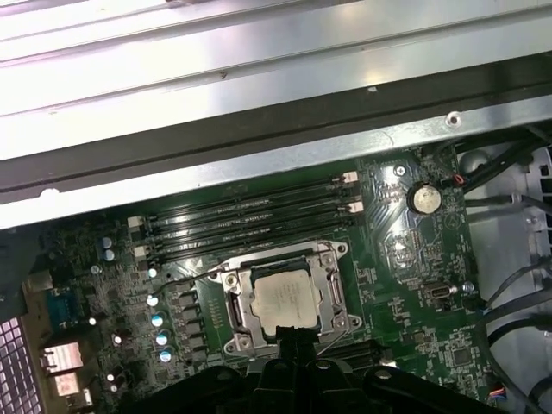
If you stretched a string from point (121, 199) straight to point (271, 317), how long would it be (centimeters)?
17.3
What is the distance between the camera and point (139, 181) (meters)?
0.096
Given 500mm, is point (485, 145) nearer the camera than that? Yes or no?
yes
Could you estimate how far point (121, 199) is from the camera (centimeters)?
9.7
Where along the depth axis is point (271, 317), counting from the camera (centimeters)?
24.5
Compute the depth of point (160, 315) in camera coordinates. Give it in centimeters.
24.9
